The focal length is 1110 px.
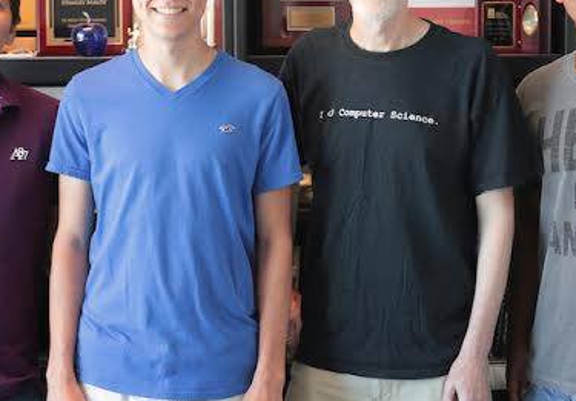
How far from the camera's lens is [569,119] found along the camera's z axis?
6.89 ft

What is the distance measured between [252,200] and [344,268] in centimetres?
21

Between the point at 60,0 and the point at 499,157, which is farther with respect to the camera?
the point at 60,0

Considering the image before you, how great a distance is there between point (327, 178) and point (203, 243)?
0.28 m

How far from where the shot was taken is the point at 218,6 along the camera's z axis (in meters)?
2.55

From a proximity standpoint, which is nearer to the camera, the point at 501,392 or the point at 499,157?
the point at 499,157

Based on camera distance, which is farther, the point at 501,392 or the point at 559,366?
the point at 501,392

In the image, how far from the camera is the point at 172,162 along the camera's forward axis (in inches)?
76.4

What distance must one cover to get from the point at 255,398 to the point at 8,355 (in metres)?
0.50

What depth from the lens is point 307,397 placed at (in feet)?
6.89

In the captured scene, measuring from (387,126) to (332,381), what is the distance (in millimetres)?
487

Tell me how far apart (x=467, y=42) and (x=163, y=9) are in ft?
1.85

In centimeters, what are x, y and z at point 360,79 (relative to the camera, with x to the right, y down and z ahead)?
(13, -22, 206)

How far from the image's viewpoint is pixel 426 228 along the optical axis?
6.70 feet

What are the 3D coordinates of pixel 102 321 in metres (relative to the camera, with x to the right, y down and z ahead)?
(-0.33, 0.22, 1.96)

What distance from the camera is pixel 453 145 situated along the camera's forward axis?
2.04 m

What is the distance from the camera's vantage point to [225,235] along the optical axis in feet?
6.42

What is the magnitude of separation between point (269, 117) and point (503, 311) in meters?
0.91

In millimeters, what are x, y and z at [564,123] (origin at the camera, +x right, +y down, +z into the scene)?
(523, -145, 2105)

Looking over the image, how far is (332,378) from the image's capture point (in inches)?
81.9

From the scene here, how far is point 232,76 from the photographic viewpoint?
2.01 m
